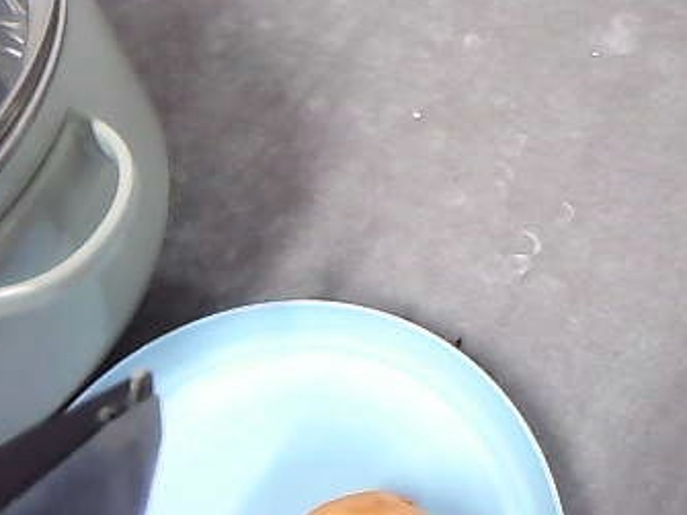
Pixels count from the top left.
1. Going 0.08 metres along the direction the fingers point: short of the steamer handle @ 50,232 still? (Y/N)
Y
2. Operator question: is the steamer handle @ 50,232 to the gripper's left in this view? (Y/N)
Y
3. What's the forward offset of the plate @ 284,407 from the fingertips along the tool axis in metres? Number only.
0.200
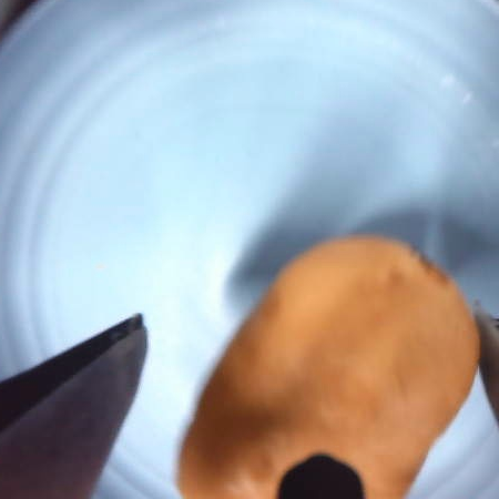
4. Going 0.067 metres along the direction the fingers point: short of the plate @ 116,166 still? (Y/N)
N
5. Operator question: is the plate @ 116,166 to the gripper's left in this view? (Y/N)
Y
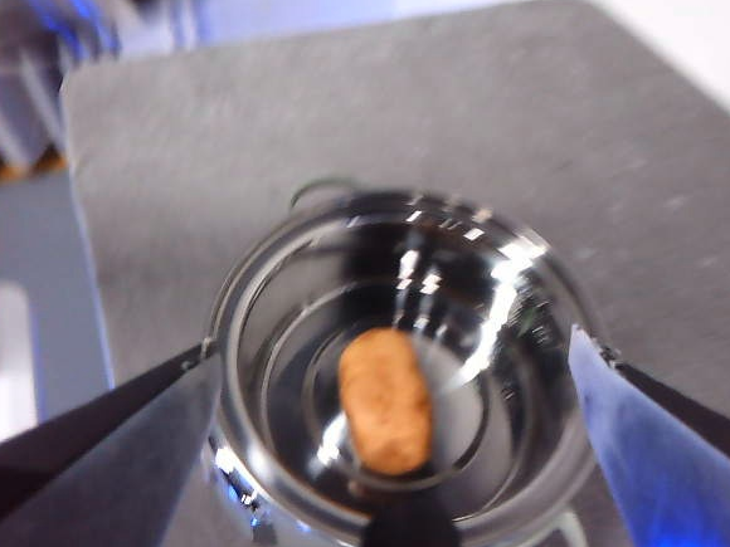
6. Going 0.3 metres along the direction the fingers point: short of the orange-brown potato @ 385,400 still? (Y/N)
N
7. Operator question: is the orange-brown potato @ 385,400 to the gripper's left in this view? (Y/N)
Y
